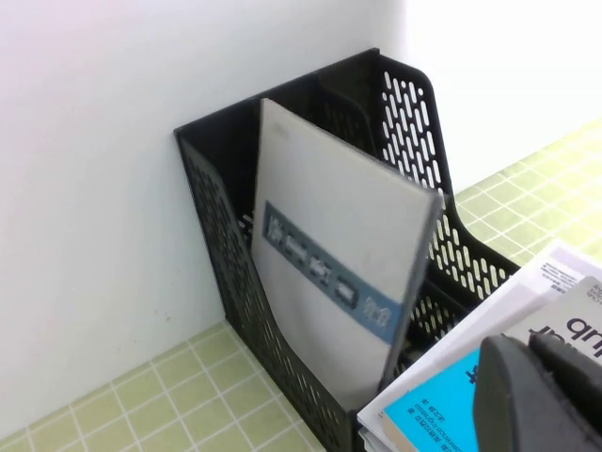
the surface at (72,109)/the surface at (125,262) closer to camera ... The surface at (72,109).
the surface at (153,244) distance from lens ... 611mm.
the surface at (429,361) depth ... 445mm.
